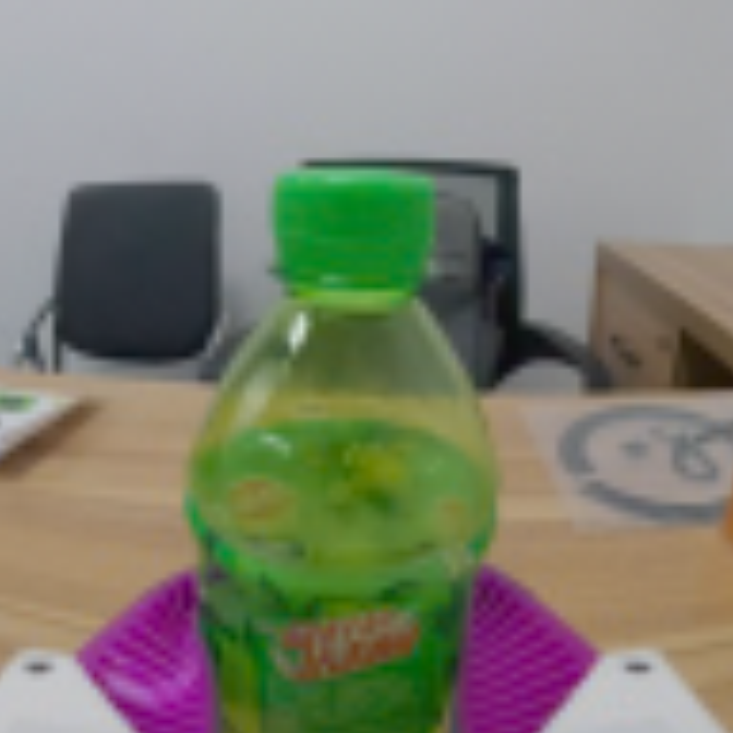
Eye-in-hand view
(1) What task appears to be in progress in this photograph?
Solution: A gripper appears to be grasping, or preparing to grasp, a bottle standing at a wooden table.
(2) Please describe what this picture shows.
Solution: A green-capped plastic bottle stands between the purple ridged fingers of a gripper, with a wooden table, dark office chairs and a wooden cabinet behind it.
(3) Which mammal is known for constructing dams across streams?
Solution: The beaver
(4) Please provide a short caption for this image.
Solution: Gripper with a green-capped bottle in an office
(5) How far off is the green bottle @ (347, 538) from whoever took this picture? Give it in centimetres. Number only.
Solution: 9.5
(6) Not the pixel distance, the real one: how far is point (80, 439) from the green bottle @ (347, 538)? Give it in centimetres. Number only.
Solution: 40.5
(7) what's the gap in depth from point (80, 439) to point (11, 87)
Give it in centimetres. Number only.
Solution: 101.3
